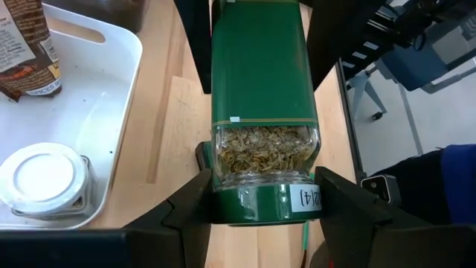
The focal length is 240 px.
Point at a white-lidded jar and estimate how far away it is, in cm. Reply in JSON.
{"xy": [43, 171], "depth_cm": 15.0}
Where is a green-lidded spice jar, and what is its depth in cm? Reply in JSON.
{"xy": [265, 126], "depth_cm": 8.8}
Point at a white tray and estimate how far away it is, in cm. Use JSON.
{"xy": [76, 119], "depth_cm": 26.8}
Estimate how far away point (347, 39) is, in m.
0.121
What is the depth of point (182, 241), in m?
0.057
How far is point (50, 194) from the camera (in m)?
0.147
